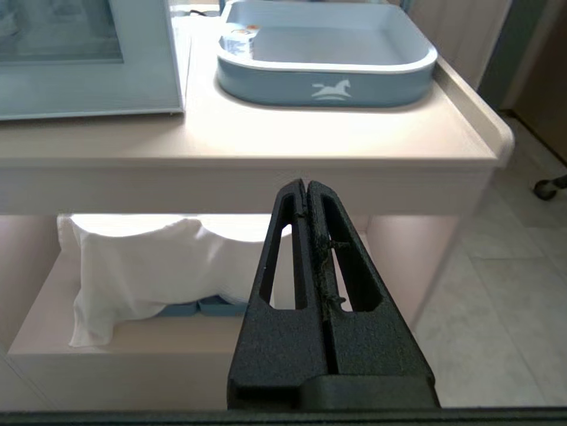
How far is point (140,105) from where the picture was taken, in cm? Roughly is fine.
48 cm.
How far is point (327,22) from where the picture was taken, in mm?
782 mm.
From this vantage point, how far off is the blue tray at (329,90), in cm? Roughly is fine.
54 cm.
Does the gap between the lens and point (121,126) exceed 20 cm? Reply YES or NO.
YES.
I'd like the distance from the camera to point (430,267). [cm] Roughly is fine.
64 cm.
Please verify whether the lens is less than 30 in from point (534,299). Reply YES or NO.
NO.
